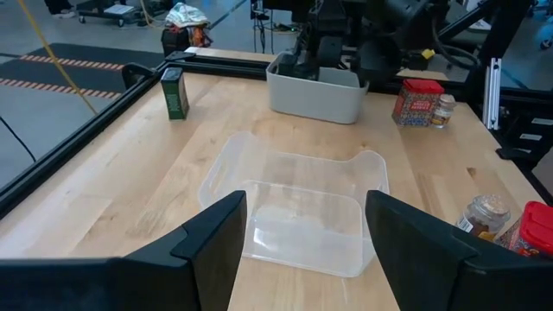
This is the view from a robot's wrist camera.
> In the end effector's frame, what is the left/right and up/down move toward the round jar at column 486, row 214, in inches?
right: 9.0 inches; down: 4.5 inches
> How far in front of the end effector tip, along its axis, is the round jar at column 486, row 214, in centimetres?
about 18.2 centimetres
